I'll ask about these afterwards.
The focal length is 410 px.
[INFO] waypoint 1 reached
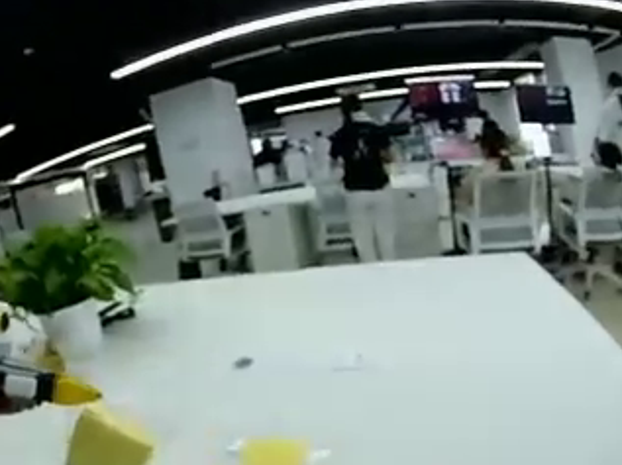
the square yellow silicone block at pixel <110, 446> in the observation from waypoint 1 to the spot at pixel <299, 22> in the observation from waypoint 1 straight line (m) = 5.3
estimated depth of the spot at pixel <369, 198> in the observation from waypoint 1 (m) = 3.0
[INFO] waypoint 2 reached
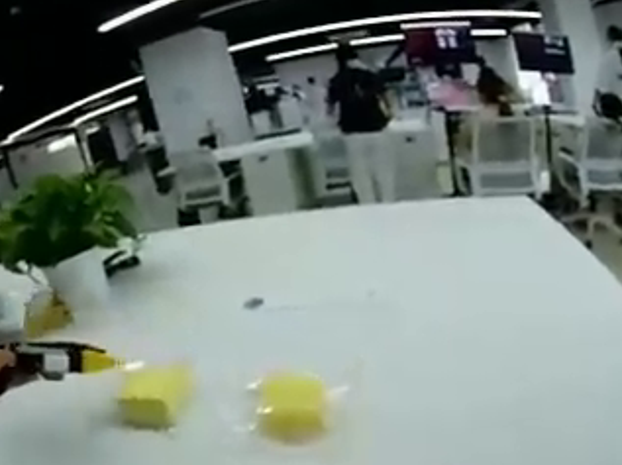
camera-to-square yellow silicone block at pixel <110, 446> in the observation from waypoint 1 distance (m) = 0.3
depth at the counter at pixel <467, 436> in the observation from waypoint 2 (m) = 0.4
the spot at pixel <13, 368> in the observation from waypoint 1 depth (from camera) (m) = 0.3
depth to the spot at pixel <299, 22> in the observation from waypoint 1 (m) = 4.8
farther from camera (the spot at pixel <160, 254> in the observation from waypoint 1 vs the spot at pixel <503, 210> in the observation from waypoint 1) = spot at pixel <160, 254> in the observation from waypoint 1
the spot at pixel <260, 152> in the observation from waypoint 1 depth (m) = 6.3
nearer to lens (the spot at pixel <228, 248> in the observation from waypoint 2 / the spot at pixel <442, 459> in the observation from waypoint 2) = spot at pixel <442, 459> in the observation from waypoint 2
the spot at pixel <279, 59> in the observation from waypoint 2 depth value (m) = 6.1
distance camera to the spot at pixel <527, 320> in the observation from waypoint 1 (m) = 0.7
